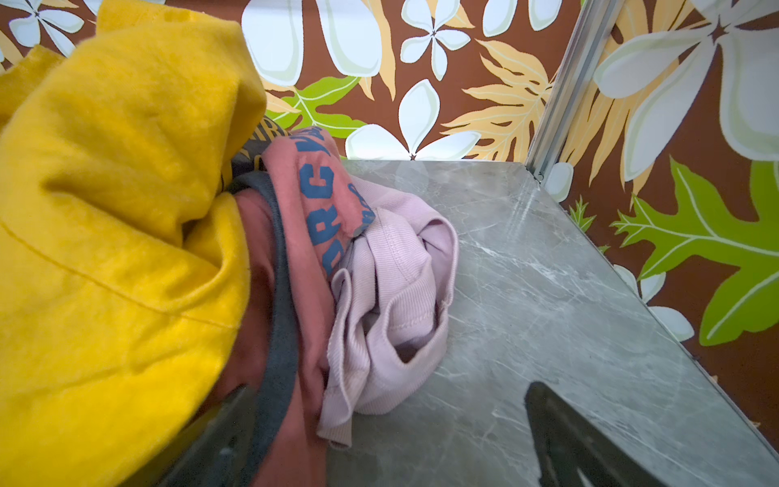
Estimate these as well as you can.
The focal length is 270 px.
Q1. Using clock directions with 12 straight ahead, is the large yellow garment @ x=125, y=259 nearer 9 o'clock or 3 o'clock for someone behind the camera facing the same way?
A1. 9 o'clock

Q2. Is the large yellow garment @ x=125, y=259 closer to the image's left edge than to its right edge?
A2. yes

